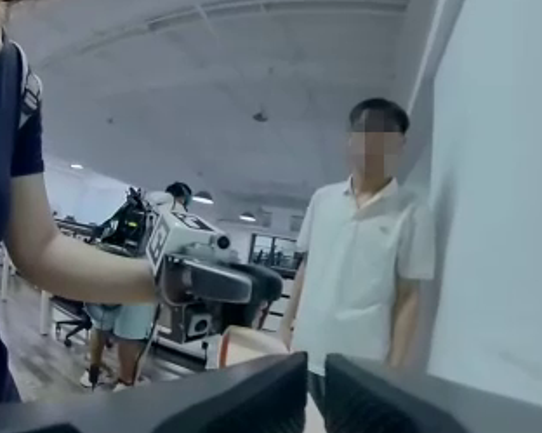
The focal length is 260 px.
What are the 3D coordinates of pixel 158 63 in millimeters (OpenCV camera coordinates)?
(-1621, -2105, 3326)

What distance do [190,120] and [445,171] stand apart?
4.737 meters

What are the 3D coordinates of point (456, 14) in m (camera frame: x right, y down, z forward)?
(0.665, -0.789, 0.691)

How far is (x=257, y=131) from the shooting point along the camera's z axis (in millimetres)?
4775

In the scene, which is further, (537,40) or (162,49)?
(162,49)

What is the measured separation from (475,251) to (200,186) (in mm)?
5973

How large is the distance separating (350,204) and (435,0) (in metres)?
1.341

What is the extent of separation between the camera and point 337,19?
2329 millimetres

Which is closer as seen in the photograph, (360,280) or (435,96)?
(360,280)

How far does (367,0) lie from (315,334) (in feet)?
8.595

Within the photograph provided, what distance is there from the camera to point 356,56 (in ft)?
9.138

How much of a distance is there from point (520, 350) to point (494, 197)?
328mm

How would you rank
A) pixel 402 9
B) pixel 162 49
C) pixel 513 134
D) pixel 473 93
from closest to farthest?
pixel 513 134
pixel 473 93
pixel 402 9
pixel 162 49

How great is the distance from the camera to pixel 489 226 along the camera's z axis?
446mm

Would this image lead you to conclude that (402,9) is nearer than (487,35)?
No

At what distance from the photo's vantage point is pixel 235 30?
8.890ft

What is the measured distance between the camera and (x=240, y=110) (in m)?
4.271

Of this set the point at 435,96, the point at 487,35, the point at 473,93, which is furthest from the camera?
the point at 435,96

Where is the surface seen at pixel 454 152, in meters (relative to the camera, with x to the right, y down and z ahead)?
(0.599, -0.221, 0.719)

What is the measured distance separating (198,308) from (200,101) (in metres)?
4.444

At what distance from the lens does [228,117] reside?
451.4cm

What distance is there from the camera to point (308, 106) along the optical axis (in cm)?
402.0

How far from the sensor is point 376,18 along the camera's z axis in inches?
85.57
